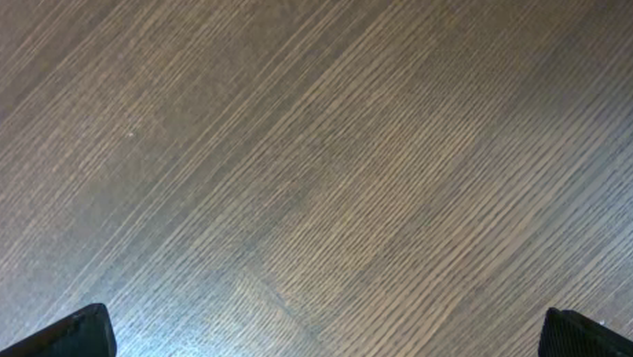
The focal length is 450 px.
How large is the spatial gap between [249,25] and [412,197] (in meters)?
0.137

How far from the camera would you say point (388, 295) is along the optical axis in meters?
0.245

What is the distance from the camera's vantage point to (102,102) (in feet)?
0.901

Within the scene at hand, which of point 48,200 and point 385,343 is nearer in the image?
point 385,343

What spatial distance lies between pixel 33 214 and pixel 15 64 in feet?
0.311

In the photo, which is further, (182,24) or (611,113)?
(182,24)

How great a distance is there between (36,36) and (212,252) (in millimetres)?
176

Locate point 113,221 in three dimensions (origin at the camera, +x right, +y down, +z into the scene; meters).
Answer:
(-0.120, 0.025, 0.271)

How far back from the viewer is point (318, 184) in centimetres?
25.3

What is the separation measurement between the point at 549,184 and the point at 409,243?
3.23 inches

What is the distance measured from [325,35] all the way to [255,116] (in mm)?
62

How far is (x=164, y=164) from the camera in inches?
10.53

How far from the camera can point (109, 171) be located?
0.273 m

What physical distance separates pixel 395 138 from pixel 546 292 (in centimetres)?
11.5

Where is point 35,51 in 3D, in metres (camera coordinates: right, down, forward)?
(-0.175, -0.079, 0.282)

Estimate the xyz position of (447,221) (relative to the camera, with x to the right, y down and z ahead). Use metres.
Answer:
(0.072, 0.023, 0.242)

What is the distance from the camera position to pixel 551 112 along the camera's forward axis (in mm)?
235

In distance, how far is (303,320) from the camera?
0.252 meters

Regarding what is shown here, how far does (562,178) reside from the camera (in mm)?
233

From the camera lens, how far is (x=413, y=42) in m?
0.247
